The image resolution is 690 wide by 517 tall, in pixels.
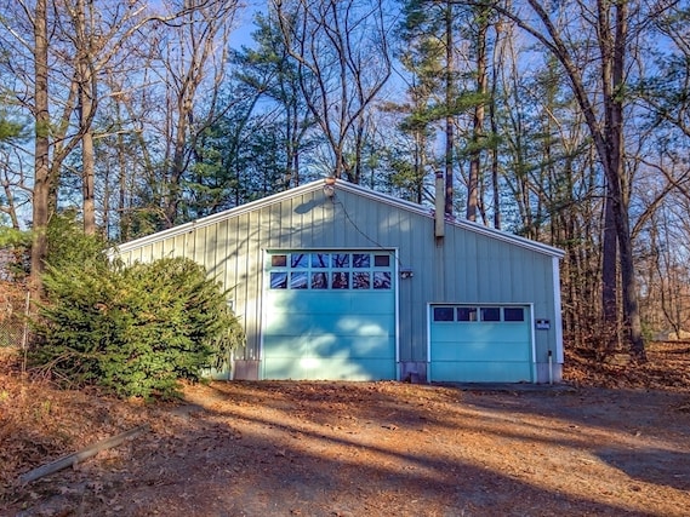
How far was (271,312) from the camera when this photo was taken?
11670mm

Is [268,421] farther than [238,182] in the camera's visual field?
No

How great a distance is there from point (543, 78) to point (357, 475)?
55.4ft

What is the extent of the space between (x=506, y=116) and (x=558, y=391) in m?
13.5

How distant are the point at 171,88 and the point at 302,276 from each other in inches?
518

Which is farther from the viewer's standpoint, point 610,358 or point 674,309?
point 674,309

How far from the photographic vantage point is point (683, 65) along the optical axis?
421 inches

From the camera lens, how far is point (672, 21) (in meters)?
11.3

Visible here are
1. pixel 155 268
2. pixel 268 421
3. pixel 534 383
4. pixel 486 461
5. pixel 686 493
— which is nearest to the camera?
pixel 686 493

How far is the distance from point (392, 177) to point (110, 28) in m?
12.0

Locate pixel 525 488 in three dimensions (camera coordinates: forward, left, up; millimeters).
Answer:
(4686, -1633, -2083)

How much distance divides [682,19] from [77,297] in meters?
13.2

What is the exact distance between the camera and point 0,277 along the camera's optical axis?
1174 centimetres

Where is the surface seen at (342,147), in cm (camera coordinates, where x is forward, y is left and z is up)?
(2130, 10, 460)

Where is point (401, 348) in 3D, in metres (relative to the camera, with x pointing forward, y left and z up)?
(11.44, -1.26, -1.98)

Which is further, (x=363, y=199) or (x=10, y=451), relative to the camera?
(x=363, y=199)

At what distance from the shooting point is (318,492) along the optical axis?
4576mm

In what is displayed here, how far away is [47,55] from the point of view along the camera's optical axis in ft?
38.2

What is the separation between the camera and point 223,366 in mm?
11340

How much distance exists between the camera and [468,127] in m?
20.7

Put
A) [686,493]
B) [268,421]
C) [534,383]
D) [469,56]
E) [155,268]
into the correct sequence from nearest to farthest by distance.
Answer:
[686,493], [268,421], [155,268], [534,383], [469,56]

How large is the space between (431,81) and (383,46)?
2329 millimetres

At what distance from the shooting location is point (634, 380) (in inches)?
443
